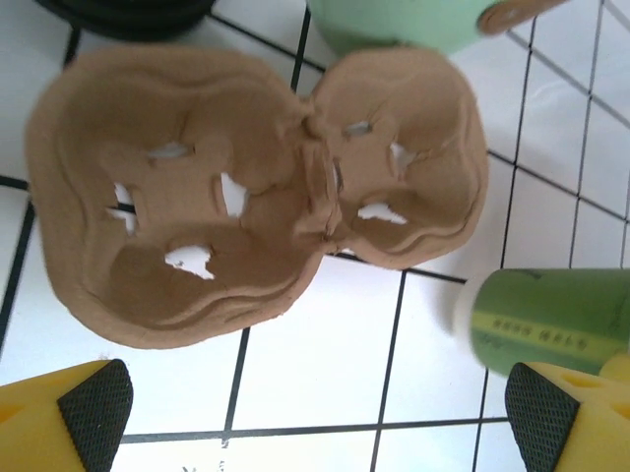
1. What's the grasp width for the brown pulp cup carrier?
It measures about 102 mm.
